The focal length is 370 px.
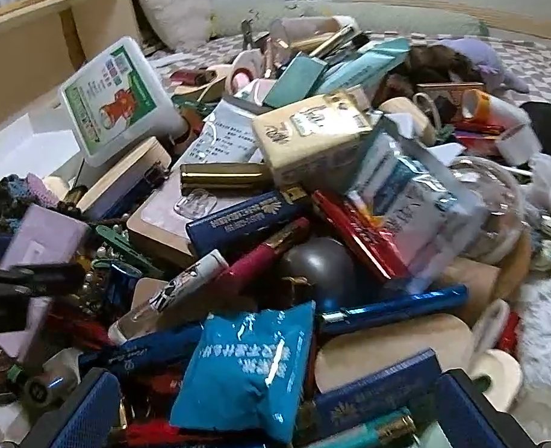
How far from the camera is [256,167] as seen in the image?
0.852ft

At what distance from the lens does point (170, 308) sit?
0.191m

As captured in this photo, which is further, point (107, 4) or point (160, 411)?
point (107, 4)

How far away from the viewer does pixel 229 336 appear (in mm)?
175

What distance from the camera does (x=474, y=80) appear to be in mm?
415

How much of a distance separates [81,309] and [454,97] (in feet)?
1.469

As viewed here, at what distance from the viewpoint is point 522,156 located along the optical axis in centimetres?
30.1

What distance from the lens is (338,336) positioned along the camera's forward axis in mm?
181

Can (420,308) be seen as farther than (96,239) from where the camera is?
No

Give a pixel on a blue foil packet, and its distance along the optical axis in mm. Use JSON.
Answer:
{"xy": [245, 369], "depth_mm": 153}

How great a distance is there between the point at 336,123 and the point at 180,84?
219mm

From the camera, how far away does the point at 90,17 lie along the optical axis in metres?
0.988

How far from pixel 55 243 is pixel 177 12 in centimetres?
105.8

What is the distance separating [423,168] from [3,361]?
300mm

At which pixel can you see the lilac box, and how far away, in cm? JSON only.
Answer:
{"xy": [47, 236], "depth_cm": 20.3}

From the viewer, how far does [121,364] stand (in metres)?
0.182

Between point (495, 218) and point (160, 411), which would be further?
point (495, 218)

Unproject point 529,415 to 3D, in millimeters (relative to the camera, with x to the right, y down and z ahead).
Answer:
(127, 91, 134)

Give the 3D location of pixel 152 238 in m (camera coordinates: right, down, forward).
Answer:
(-0.073, 0.007, 0.214)
